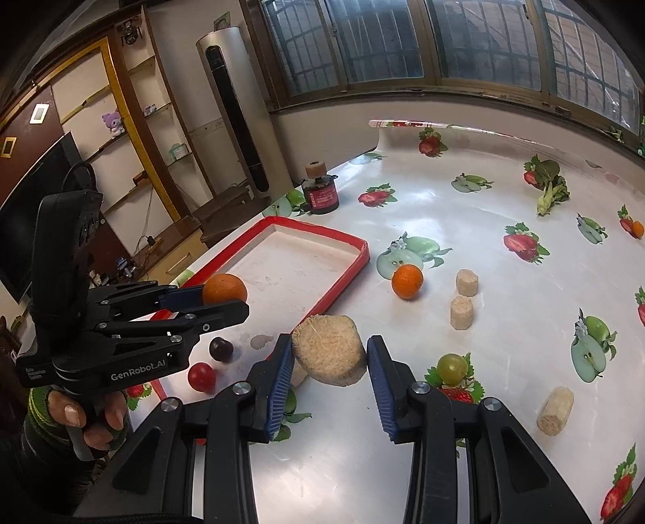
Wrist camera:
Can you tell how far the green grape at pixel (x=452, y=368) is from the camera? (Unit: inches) Approx. 7.0 inches
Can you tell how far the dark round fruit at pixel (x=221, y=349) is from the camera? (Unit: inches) Approx. 9.6 inches
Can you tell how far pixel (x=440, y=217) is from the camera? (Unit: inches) Approx. 13.8 inches
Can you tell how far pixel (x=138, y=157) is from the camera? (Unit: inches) Approx. 53.4 inches
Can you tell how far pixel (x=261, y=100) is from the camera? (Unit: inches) Approx. 60.9 inches
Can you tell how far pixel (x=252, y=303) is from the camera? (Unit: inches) Approx. 12.2 inches
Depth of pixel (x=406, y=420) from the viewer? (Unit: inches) Approx. 2.7 inches
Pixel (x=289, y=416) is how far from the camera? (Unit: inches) Approx. 7.9 inches
